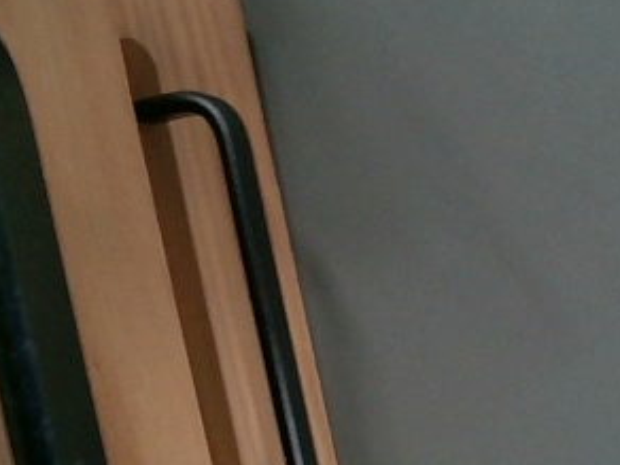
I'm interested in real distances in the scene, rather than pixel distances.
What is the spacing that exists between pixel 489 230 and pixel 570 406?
0.291 feet

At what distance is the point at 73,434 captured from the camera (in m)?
0.126

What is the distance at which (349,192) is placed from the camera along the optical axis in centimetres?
38.8

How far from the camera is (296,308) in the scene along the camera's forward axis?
0.380m

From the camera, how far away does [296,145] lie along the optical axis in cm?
39.5

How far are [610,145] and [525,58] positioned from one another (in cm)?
5.4

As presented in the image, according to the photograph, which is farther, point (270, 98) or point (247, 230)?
point (270, 98)

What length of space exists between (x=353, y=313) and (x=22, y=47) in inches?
8.90

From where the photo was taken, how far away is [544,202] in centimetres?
36.0

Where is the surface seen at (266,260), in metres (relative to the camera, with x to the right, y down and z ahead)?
(-0.013, 0.009, 0.266)

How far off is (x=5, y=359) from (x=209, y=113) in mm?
150

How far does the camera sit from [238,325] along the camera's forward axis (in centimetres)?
30.4

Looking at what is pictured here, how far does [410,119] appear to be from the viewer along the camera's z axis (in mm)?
377

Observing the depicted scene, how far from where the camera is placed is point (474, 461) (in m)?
0.378

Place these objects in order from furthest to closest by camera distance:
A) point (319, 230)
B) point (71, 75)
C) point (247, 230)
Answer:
point (319, 230), point (247, 230), point (71, 75)

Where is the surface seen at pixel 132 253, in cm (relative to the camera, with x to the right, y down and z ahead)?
(-4.7, 0.6, 22.8)

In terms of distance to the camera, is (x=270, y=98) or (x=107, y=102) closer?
(x=107, y=102)

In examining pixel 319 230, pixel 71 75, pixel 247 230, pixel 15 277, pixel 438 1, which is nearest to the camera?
pixel 15 277

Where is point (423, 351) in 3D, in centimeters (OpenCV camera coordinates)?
(5.4, 5.6, 38.2)

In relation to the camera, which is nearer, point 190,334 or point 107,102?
point 107,102

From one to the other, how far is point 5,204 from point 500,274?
0.279 m

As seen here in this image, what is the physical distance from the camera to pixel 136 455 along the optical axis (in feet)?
0.679

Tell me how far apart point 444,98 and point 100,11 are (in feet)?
0.585
